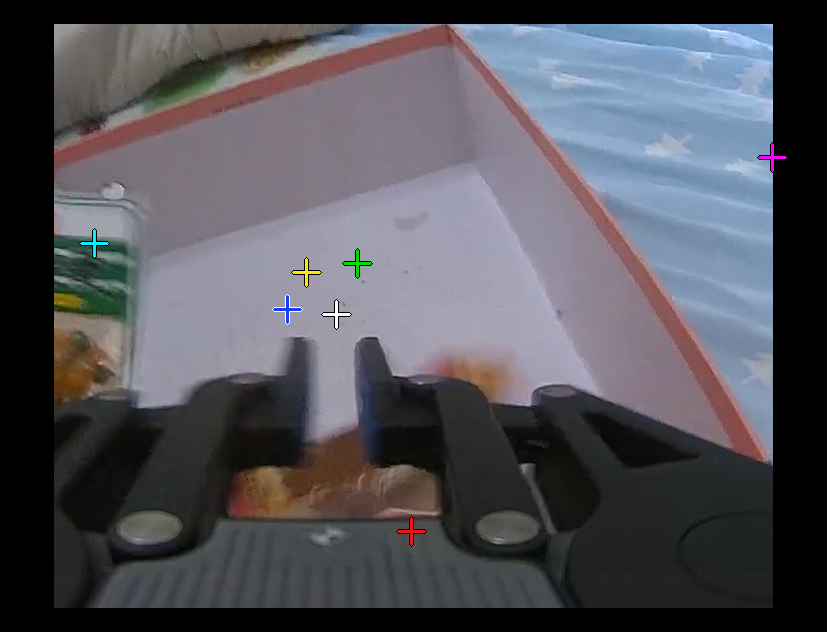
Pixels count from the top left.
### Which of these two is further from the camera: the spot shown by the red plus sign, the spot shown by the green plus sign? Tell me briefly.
I think the spot shown by the green plus sign.

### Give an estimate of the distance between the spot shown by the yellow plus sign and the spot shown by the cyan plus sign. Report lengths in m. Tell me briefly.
The distance is about 0.202 m.

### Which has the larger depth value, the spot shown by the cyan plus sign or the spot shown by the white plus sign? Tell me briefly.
That would be the spot shown by the white plus sign.

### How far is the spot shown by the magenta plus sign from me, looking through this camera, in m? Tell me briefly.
Around 0.399 m.

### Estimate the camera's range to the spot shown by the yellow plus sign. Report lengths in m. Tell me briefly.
Around 0.413 m.

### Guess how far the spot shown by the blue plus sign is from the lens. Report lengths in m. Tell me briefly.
About 0.395 m from the camera.

